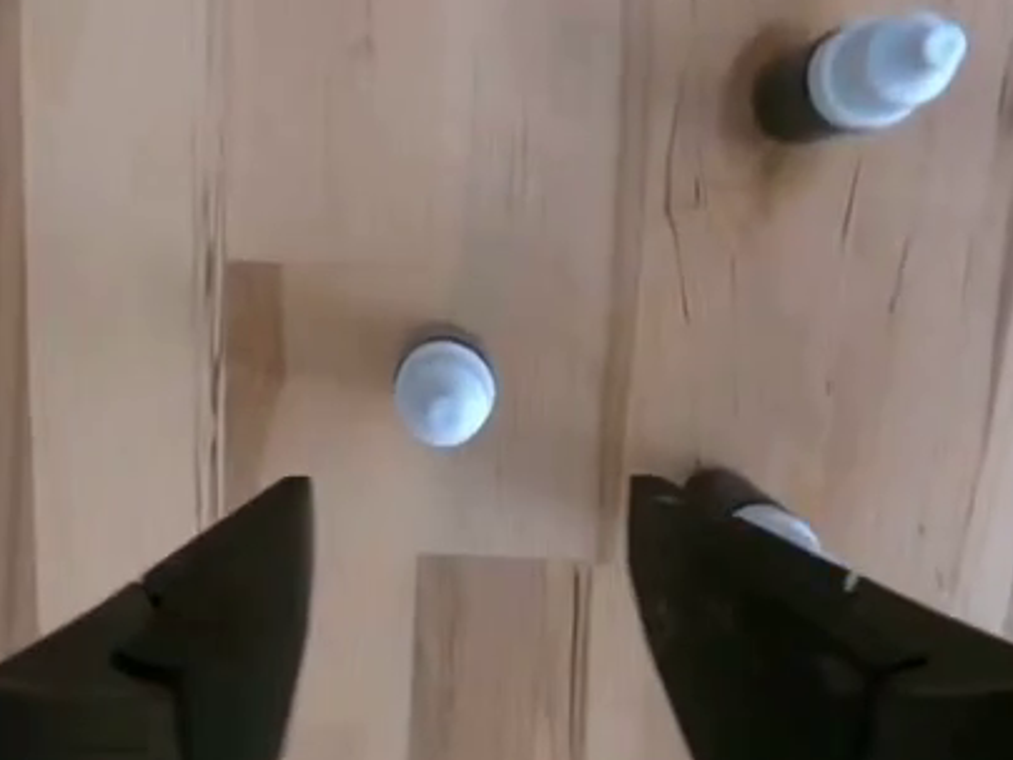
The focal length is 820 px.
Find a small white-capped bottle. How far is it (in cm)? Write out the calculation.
Location: (848, 86)
Endpoints: (852, 24), (869, 128)
Size in pixels = √((869 - 852)² + (128 - 24)²) = 105 px
Physical size ≈ 1.7 cm
Distance = focal length · physical size / size in pixels = 820 · 1.7 / 105 = 13.3 cm
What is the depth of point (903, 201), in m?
0.170
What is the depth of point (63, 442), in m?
0.187
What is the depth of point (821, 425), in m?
0.178
